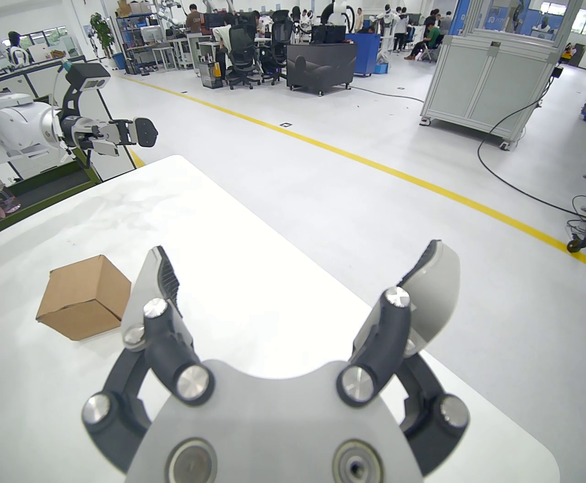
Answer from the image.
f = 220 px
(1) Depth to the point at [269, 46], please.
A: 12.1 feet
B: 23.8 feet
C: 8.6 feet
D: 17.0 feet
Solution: A: 12.1 feet
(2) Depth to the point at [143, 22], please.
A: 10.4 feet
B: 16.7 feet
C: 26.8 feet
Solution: A: 10.4 feet
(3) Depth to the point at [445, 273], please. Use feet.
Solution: 0.3 feet
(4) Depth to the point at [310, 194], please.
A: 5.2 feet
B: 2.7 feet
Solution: A: 5.2 feet
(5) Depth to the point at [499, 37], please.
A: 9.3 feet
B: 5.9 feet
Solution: B: 5.9 feet
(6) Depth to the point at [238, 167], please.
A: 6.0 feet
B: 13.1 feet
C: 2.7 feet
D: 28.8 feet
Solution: A: 6.0 feet
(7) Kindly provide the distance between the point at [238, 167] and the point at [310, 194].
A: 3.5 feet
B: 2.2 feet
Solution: B: 2.2 feet
